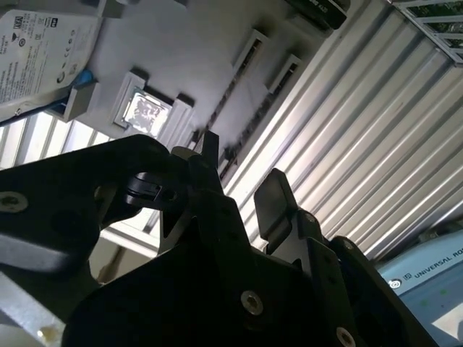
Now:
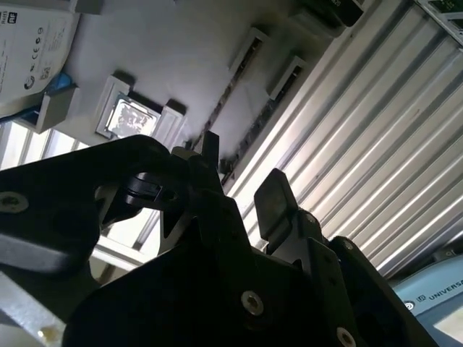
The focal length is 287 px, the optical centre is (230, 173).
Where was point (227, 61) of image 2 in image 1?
[231, 59]
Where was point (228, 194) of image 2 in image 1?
[231, 181]
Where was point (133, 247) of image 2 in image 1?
[143, 230]
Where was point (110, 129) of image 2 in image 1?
[126, 119]
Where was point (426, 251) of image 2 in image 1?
[413, 233]
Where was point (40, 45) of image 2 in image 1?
[71, 45]
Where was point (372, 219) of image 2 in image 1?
[363, 203]
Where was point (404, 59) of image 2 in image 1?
[388, 57]
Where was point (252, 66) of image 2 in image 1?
[254, 63]
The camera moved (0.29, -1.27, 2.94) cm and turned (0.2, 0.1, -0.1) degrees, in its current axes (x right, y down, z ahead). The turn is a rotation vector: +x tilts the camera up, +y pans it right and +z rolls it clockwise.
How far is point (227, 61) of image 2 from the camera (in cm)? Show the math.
In image 1: (231, 59)
Lens distortion: small
Corrected for the turn = (231, 59) rotated by (-0.2, -0.1, 0.1) degrees = (231, 60)
Parallax in x = 231 − 227 = 4 px, too small to triangulate
Depth by eye ≈ 22.4 cm
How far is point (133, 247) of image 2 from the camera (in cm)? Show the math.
In image 1: (143, 230)
Lens distortion: small
Corrected for the turn = (143, 230) rotated by (-0.2, -0.1, 0.1) degrees = (142, 231)
Parallax in y = 231 − 247 = -16 px
Pixels from centre = 231 − 173 = 58 px
Depth = (focal length × move down − pixels from centre × move ahead) ÷ parallax = (287 × (-1.27) − 58 × 2.94) ÷ (-16) = (-364.49 − 170.52) ÷ (-16) = -535.01 ÷ (-16) = 33.4 cm
